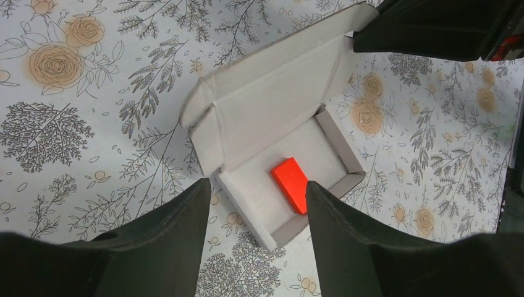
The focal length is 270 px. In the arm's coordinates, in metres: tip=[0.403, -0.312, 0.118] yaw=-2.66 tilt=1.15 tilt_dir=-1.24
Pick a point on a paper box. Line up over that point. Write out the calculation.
Paper box: pixel (261, 119)
Going straight down, the gripper lands at: (228, 198)
Error right in the image: about 0.018 m
Error up in the image: about 0.063 m
Image right, in the arm's axes = (cos(yaw), sin(yaw)) = (cos(-2.66), sin(-2.66)) = (-0.886, -0.463)
Image up, in the arm's axes = (-sin(yaw), cos(yaw)) = (0.463, -0.886)
Move = error right * image right + error up * image up = 0.018 * (-0.886, -0.463) + 0.063 * (0.463, -0.886) = (0.013, -0.064) m
Target = tip + move = (0.403, -0.312) + (0.013, -0.064) = (0.416, -0.376) m
Length of the move = sqrt(0.013^2 + (-0.064)^2) = 0.065 m
Lined up before the move (within 0.02 m)? 0.065 >= 0.02, so no
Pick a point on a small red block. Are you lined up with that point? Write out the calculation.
Small red block: pixel (288, 176)
Going straight down, the gripper lands at: (228, 198)
Error right in the image: about 0.057 m
Error up in the image: about 0.023 m
Image right, in the arm's axes = (cos(yaw), sin(yaw)) = (cos(-2.66), sin(-2.66)) = (-0.886, -0.463)
Image up, in the arm's axes = (-sin(yaw), cos(yaw)) = (0.463, -0.886)
Move = error right * image right + error up * image up = 0.057 * (-0.886, -0.463) + 0.023 * (0.463, -0.886) = (-0.040, -0.047) m
Target = tip + move = (0.403, -0.312) + (-0.040, -0.047) = (0.363, -0.359) m
Length of the move = sqrt((-0.040)^2 + (-0.047)^2) = 0.062 m
Lined up (within 0.02 m)? 0.062 >= 0.02, so no
